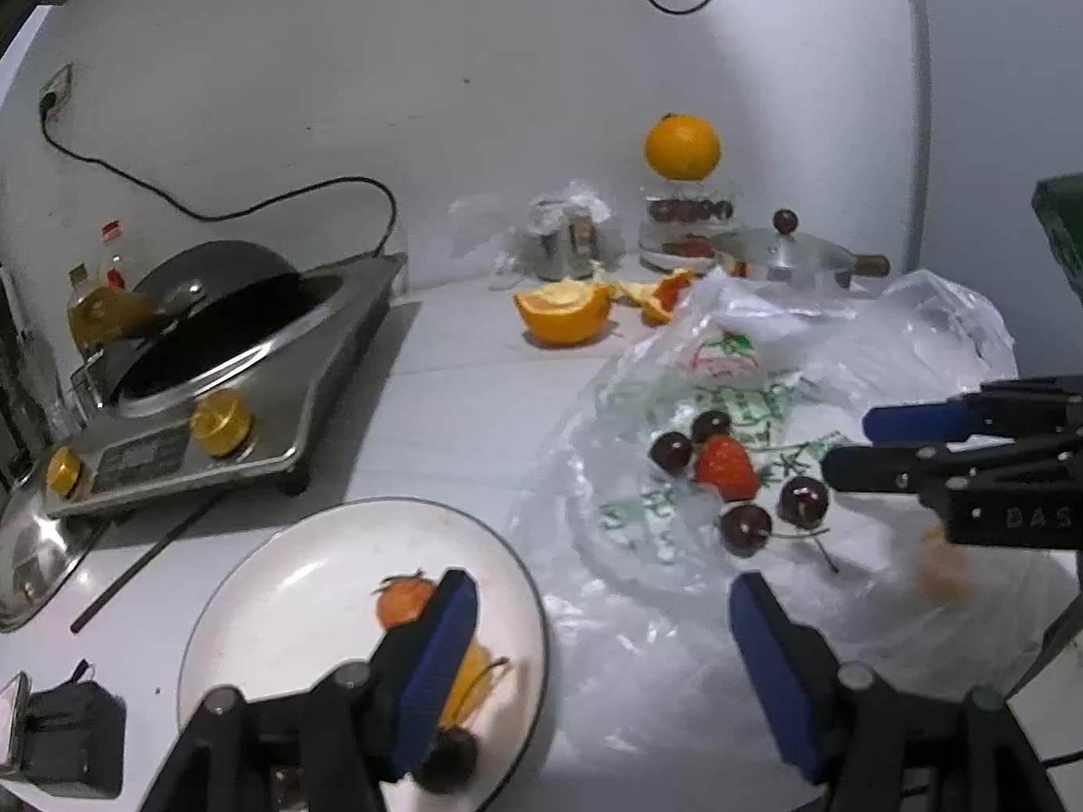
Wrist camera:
Moving your eyes downward from the top of the picture, which do you hit first: the red strawberry near x=722, y=464 or the peeled orange segment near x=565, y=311? the peeled orange segment
Suppose the round white plate near x=294, y=609 gets bumped rightward in the photo. Does that move it toward the centre? yes
For a product photo, which of the red strawberry near x=722, y=464 or the peeled orange segment would need the bigger light tent? the peeled orange segment
A gripper starting at the camera moves straight at a fixed speed. Which of the red strawberry near x=722, y=464 or the peeled orange segment takes more time to reach? the peeled orange segment
Gust hitting the red strawberry near x=722, y=464 on its centre-facing side: would it move left or right in the photo? right
Which of the red strawberry near x=722, y=464 or the peeled orange segment would a compact lightbox less easily hold for photographing? the peeled orange segment
